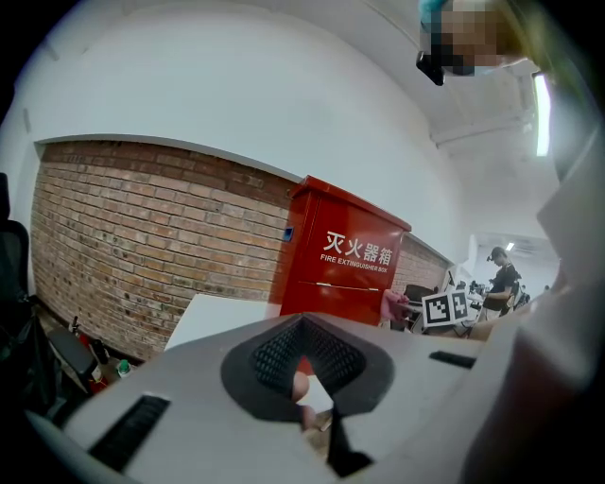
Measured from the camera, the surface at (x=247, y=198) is 68.4 cm away.
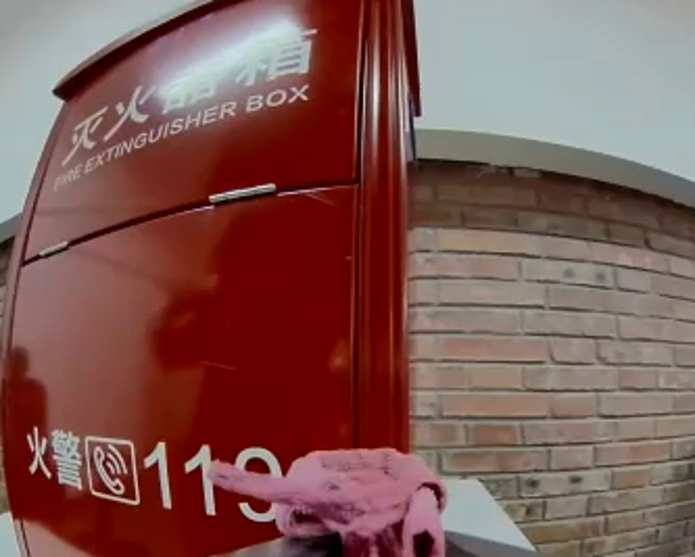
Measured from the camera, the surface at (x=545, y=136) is 58.0 cm away.
